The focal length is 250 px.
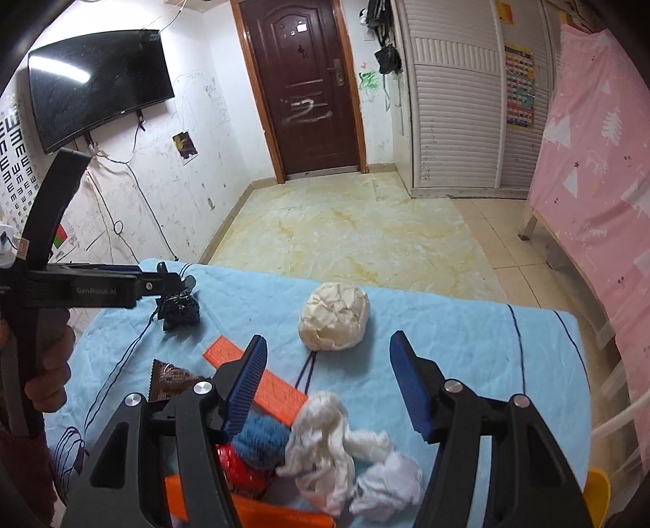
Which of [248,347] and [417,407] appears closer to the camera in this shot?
[417,407]

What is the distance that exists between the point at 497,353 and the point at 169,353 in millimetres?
289

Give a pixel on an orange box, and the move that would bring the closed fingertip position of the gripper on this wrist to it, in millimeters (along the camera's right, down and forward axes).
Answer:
(282, 398), offset (-28, 38, 10)

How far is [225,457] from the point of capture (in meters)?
0.110

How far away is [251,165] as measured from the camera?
7.439 ft

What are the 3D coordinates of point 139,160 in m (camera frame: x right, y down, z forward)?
(-0.982, -0.614, 0.932)

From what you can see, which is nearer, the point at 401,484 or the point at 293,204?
the point at 401,484

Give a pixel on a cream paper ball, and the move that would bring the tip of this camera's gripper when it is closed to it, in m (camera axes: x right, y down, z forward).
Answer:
(333, 317), offset (0.004, -0.009, 0.040)

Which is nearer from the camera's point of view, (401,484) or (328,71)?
(401,484)

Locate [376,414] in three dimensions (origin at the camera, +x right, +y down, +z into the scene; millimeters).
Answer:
(33, 91, 144)

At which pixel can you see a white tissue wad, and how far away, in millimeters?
(336,442), 114 millimeters

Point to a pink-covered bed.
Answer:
[601,182]

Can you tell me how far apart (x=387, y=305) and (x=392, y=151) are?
7.646ft

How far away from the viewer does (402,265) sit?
130.9cm

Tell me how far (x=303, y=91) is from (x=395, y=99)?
2.732 feet

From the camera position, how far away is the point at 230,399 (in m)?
0.072

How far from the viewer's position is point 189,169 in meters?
1.393

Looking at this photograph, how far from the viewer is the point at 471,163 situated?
4.978 feet

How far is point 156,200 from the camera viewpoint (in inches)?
43.40

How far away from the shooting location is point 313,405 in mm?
127

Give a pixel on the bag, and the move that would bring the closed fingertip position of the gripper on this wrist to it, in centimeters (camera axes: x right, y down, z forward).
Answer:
(180,310), offset (-13.7, -0.5, 7.5)

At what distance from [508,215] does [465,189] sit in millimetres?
406
